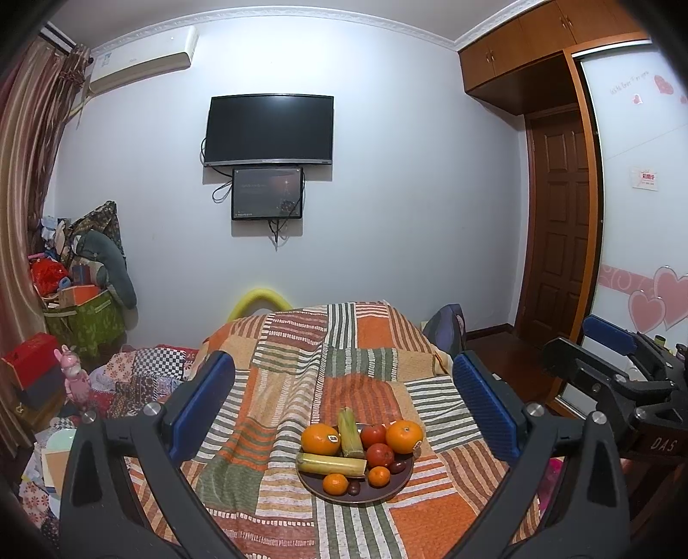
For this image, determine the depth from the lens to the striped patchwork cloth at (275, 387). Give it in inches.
22.2

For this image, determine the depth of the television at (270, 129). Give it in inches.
48.9

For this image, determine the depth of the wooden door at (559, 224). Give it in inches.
59.4

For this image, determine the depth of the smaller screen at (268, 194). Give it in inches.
51.8

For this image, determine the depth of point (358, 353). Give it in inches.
28.3

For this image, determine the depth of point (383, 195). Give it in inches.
61.1

